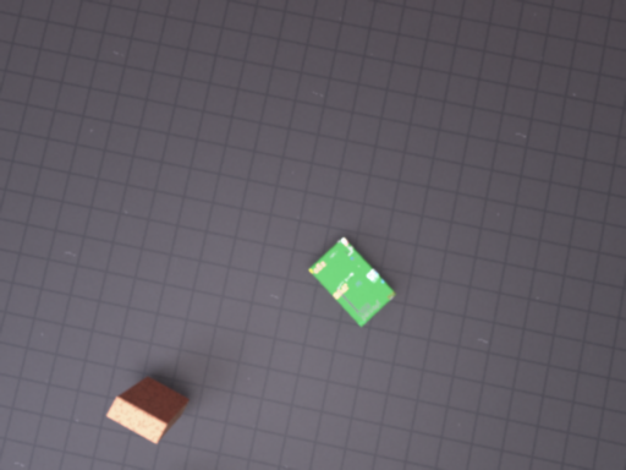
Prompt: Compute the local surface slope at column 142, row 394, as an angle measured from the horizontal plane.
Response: approximately 90°

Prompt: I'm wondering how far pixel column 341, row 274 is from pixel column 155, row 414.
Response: approximately 172 millimeters

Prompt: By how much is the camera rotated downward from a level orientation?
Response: approximately 86°

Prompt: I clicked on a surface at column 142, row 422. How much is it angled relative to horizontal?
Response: approximately 0°

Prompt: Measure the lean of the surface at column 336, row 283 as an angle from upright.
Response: approximately 90°

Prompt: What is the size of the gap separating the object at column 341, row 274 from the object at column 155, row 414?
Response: approximately 146 millimeters

